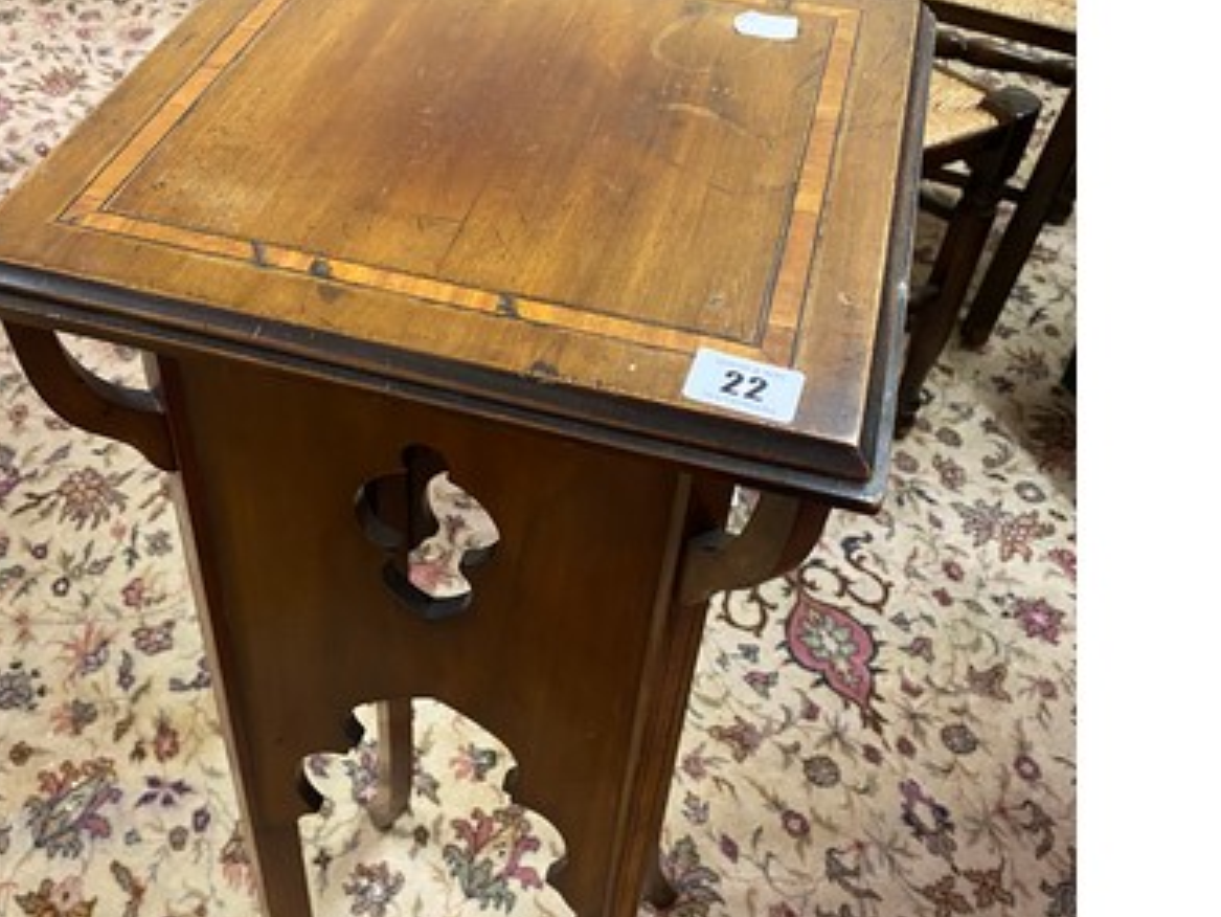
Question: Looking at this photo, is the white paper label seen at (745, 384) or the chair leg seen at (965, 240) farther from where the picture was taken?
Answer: The chair leg

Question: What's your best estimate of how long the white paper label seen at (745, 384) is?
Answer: ~3.6 cm

